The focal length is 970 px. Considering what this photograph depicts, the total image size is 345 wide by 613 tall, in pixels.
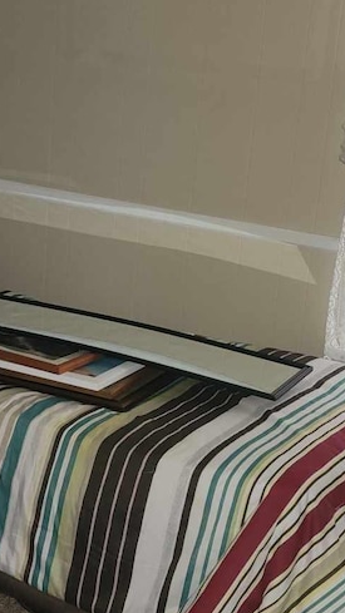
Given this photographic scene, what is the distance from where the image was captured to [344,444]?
86.3 inches

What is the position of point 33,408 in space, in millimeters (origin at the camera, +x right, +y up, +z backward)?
(-315, -230, -2203)

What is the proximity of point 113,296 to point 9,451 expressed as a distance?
54.2 inches

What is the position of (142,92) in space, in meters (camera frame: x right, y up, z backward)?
(-0.10, 0.72, -3.25)

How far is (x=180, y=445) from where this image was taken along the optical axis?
206 centimetres

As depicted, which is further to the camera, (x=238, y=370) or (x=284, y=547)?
(x=238, y=370)

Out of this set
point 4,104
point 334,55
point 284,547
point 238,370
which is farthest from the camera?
point 4,104

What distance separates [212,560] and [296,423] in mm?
438

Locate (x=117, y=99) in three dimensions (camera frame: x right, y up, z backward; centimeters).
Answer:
(-19, 70, -331)

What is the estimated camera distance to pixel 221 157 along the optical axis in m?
3.15

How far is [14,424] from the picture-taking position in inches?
85.0

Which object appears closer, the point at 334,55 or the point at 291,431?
the point at 291,431

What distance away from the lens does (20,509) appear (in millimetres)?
2125

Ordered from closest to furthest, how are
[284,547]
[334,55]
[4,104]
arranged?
1. [284,547]
2. [334,55]
3. [4,104]

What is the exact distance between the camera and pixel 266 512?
6.29ft

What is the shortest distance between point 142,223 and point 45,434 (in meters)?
1.35

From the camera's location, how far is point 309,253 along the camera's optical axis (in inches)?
120

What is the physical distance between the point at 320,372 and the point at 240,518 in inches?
30.4

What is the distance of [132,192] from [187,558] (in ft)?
5.45

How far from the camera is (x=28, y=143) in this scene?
11.5 ft

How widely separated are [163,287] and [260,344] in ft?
1.31

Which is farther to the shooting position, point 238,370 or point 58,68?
point 58,68

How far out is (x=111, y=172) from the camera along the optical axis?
3364mm
